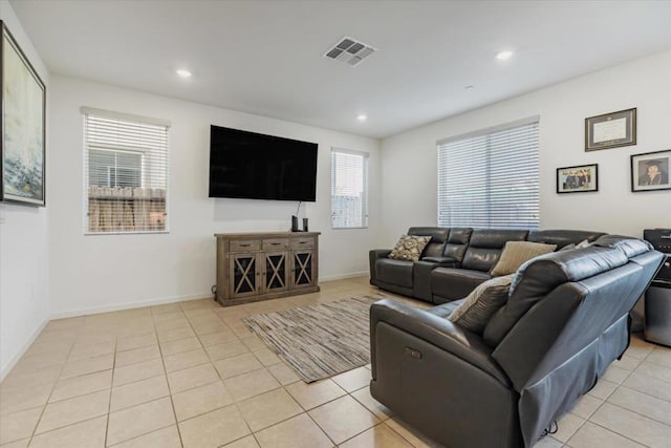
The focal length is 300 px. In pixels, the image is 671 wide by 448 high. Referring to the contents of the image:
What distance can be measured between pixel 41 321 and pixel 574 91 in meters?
6.24

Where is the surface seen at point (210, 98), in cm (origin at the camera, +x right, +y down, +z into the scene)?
(-166, -166, 396)

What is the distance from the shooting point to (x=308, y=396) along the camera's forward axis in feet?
6.38

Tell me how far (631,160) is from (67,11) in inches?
206

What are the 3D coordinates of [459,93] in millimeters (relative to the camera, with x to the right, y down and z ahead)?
(1589, -1663, 3832)

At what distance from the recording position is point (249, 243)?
4027 mm

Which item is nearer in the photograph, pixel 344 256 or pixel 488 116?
pixel 488 116

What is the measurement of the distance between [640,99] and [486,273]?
230 centimetres

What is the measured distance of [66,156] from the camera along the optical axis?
11.1ft

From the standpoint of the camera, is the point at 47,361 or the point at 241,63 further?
the point at 241,63

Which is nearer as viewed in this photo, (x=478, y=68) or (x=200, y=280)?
(x=478, y=68)

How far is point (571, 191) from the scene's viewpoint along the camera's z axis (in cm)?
349

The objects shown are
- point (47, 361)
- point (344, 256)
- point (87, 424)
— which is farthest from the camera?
point (344, 256)

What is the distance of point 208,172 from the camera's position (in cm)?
422

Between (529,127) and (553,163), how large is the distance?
573 millimetres

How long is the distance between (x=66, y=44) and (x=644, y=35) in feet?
16.9

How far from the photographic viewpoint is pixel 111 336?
9.48 ft

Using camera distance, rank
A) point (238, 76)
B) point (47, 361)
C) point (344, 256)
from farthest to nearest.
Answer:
point (344, 256), point (238, 76), point (47, 361)

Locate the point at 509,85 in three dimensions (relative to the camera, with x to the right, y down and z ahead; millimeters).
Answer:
(2086, -1663, 3602)

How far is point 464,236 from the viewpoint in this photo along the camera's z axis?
427cm

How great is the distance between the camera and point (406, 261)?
172 inches

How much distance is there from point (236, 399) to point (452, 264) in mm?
3116

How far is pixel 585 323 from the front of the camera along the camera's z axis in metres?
1.21
